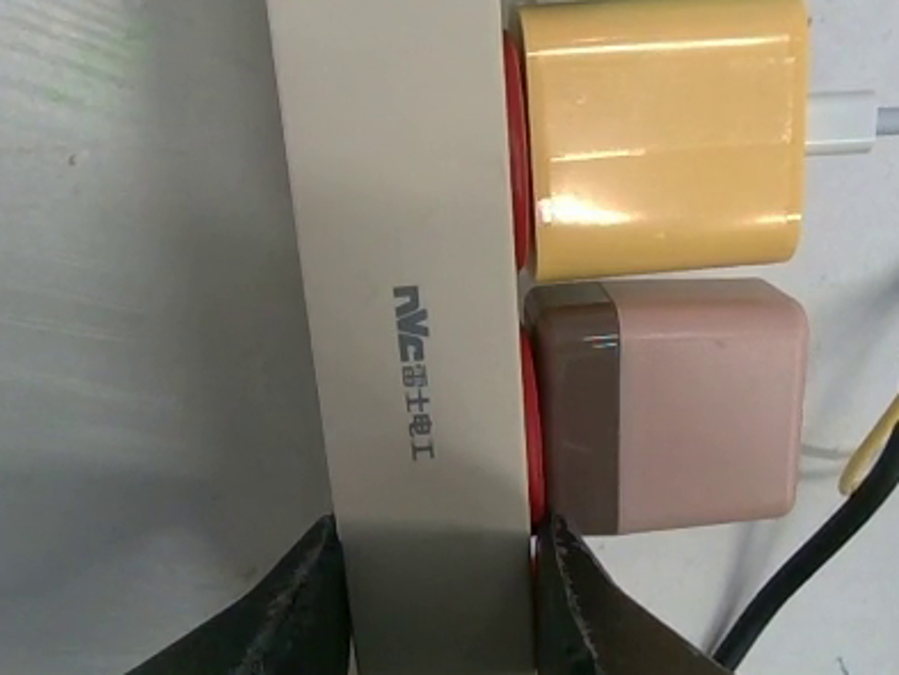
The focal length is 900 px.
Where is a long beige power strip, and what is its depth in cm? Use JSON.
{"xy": [403, 170], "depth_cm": 11.1}
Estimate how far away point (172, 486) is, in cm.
15.4
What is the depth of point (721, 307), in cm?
14.0
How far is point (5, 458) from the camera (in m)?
0.138
